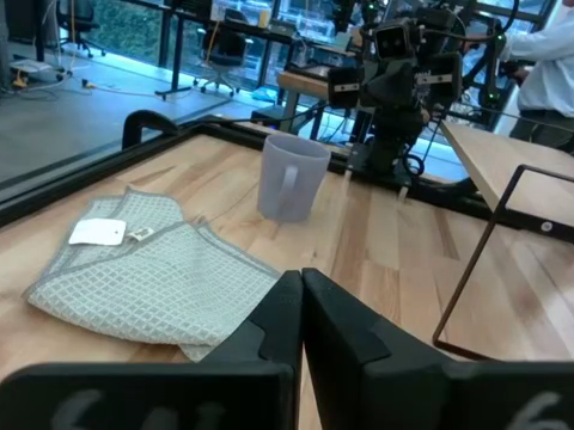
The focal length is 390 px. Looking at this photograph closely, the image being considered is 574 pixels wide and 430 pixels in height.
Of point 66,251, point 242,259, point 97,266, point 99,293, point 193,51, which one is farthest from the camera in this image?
point 193,51

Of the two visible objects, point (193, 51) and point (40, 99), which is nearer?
point (40, 99)

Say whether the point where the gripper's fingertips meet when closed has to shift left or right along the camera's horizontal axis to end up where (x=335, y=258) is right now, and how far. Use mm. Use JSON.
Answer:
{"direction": "right", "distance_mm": 54}

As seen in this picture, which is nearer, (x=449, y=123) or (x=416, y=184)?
(x=449, y=123)

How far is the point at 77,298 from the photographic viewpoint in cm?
28.3

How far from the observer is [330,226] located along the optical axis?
1.798ft

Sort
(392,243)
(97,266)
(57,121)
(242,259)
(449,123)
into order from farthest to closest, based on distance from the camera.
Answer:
(57,121), (449,123), (392,243), (242,259), (97,266)

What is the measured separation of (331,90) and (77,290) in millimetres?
472

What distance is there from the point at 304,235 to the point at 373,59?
0.949ft

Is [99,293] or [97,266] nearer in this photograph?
[99,293]

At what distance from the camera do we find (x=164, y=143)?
0.66m

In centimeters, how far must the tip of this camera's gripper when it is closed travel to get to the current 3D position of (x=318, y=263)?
34.8

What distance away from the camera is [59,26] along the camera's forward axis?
452.7cm

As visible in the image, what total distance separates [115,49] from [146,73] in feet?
1.53

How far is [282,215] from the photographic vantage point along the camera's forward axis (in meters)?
0.52

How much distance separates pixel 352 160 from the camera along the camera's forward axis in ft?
2.52

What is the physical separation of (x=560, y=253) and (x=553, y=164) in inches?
8.57

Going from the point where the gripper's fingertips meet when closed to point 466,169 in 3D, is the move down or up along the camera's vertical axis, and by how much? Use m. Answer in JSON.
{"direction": "up", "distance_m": 0.071}

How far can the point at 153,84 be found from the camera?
4885 mm

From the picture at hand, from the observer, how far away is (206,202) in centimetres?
52.6

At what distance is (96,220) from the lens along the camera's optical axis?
38.7 centimetres

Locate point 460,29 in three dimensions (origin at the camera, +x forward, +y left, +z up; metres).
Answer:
(0.589, -0.257, 0.276)

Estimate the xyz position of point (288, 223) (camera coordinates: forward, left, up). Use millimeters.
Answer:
(525, -1, -12)

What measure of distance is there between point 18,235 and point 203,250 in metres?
0.18

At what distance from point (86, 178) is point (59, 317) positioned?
25.5 cm

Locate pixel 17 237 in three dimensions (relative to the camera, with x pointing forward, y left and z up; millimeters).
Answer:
(360, 264, -22)

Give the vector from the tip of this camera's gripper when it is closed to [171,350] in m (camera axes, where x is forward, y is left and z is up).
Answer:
(0.177, 0.091, -0.082)
